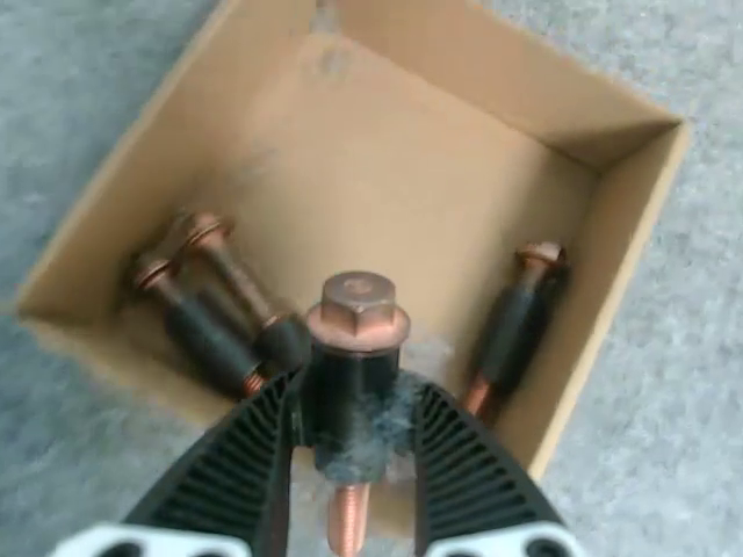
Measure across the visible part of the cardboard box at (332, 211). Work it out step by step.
True size: about 15.5 cm
Opposite edges: (138, 120), (601, 338)
Apparent size = sqrt((601 - 138)^2 + (338 - 120)^2) = 512 px
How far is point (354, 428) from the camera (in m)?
0.109
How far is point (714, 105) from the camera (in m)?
0.240
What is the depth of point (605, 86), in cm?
18.0
